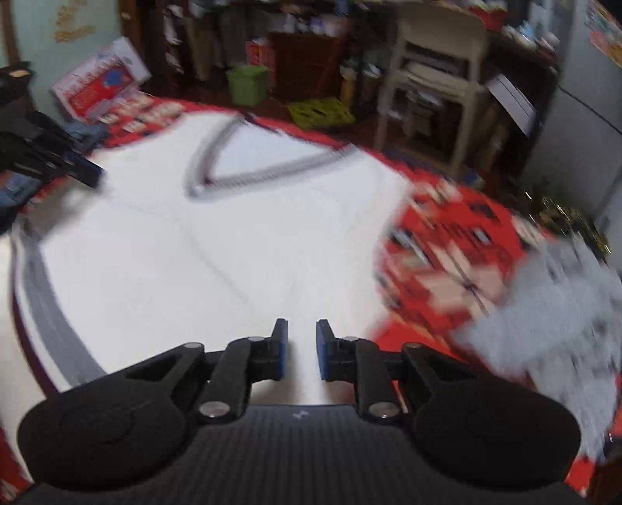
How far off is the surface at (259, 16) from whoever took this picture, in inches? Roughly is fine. That's 66 inches.
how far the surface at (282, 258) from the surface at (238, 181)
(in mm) I'd say 113 millimetres.
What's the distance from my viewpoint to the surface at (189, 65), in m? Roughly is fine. That's 1.91 metres.
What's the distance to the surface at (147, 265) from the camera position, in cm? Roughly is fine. The camera is 21 centimetres from the surface at (147, 265).
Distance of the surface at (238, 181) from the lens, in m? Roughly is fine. 0.28 metres from the camera.
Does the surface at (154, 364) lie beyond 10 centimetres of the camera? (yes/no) no
